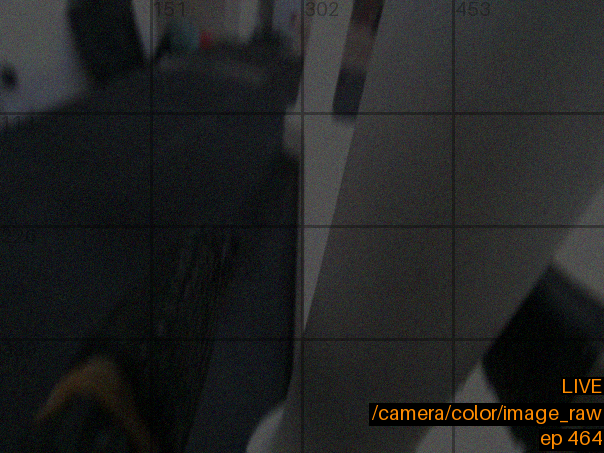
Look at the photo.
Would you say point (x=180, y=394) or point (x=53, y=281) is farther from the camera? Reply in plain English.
Point (x=53, y=281) is farther.

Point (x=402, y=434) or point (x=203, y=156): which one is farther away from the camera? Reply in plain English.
It's point (x=203, y=156).

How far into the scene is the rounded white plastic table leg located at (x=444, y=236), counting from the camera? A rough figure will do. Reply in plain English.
Close to 6 cm.

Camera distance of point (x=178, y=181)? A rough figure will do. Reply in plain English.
Depth: 32 cm.

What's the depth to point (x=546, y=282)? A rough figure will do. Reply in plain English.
Estimated at 7 cm.

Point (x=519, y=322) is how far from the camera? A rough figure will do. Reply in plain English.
It's 7 cm away.

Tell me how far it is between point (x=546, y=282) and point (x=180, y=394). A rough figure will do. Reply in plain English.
I get 6 cm.

